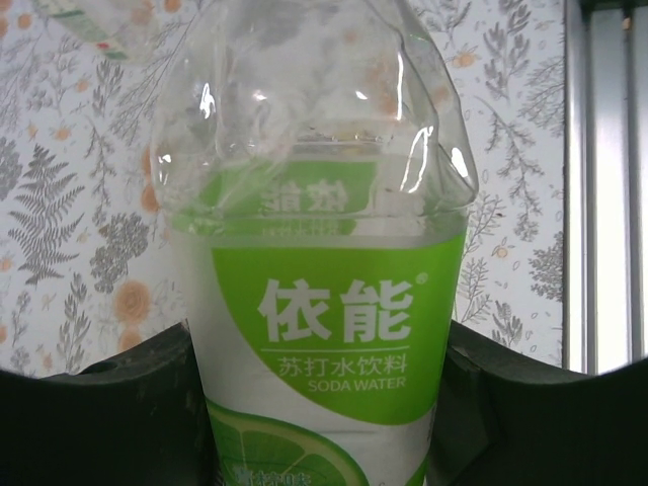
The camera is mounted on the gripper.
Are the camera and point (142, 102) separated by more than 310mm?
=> Yep.
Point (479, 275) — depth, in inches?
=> Roughly 12in.
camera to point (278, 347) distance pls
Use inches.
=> The depth is 3in.
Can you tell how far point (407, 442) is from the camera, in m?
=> It's roughly 0.08m from the lens.
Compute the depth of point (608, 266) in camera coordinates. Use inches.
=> Estimated at 12in.
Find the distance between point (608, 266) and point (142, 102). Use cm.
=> Looks like 46cm.
